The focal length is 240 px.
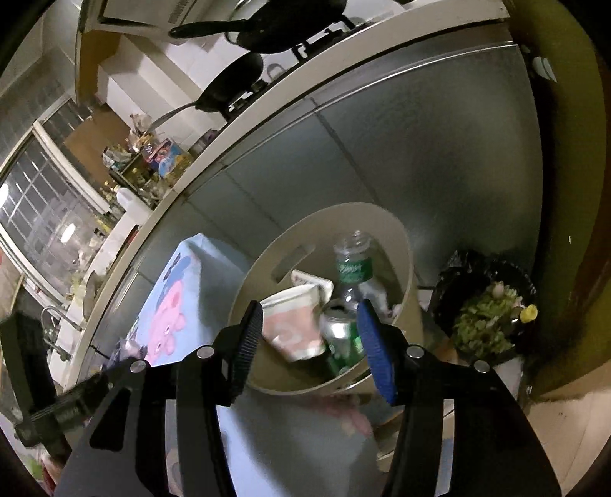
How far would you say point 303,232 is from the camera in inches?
12.12

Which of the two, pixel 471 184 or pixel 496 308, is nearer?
pixel 471 184

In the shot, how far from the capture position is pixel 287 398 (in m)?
0.20

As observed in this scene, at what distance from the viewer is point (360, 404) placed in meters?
0.29

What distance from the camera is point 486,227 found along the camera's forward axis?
38.9 centimetres

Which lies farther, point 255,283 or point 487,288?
point 487,288

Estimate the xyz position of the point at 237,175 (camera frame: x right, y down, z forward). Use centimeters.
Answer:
(-19.2, -20.5, 63.4)

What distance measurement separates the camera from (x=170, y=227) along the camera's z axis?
0.86 m

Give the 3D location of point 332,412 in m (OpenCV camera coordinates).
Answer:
(0.031, 0.190, 0.227)

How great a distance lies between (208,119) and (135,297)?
93.4cm

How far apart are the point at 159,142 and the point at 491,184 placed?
132.4 cm

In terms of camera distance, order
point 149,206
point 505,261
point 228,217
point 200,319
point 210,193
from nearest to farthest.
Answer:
point 200,319 < point 505,261 < point 210,193 < point 228,217 < point 149,206

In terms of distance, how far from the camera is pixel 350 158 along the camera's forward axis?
429 mm

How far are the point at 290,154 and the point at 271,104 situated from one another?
0.13m

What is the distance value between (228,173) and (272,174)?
0.16 m

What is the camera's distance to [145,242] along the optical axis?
2.569 feet

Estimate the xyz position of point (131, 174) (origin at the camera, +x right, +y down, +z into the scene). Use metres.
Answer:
(-0.972, -0.412, 1.021)

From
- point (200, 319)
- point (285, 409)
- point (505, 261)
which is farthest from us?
point (505, 261)

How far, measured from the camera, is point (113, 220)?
42.32 inches

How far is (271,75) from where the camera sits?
0.81 m

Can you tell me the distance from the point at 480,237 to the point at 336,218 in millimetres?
375

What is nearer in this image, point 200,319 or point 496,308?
point 200,319

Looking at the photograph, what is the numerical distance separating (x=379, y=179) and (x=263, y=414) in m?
0.43
